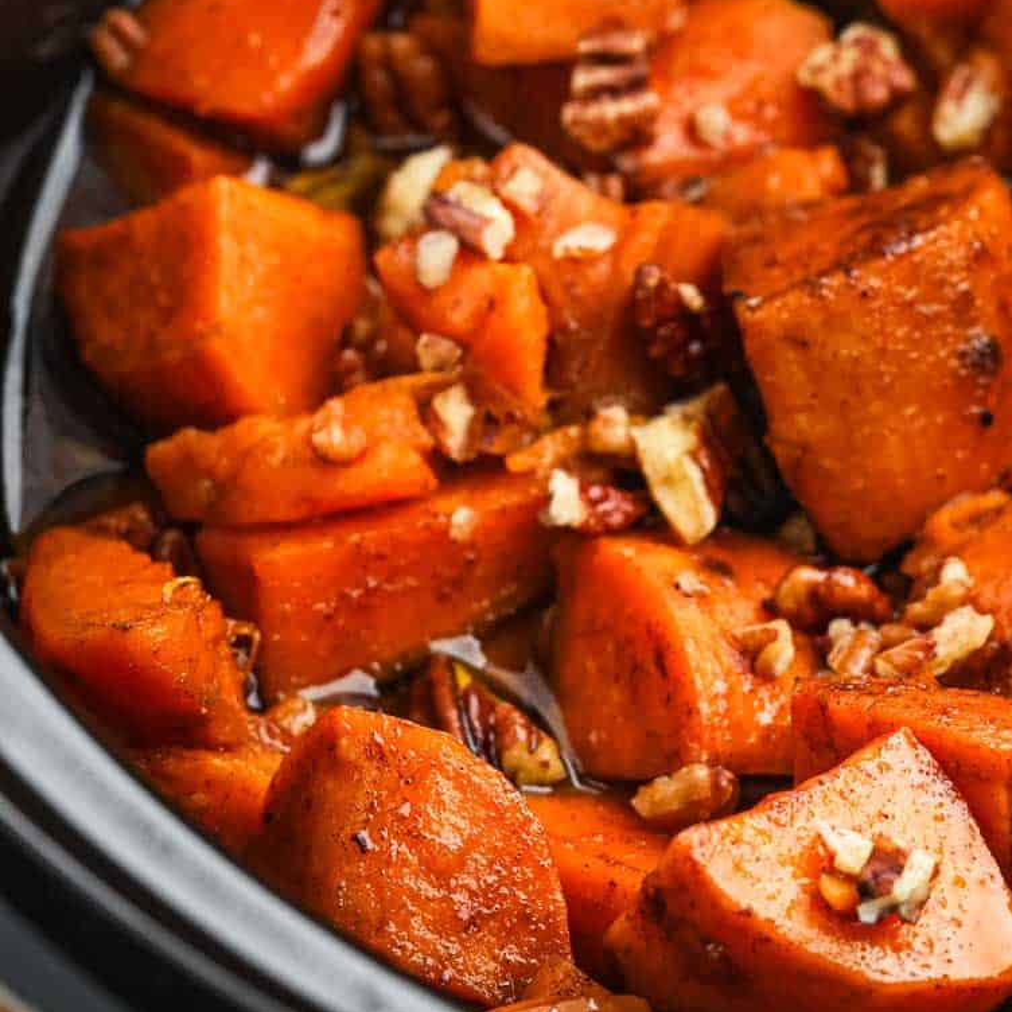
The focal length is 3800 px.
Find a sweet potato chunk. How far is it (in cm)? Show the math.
Position in the image: (808, 952)
Opposite edges: (614, 957), (1005, 890)
Apparent size = √((1005 − 614)² + (957 − 890)²) = 397 px
Actual size ≈ 4.5 cm
Depth = focal length × actual size / apparent size = 3800 × 4.5 / 397 = 43.1 cm
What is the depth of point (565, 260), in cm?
51.8
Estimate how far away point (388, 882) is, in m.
0.440
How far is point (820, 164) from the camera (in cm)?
53.9
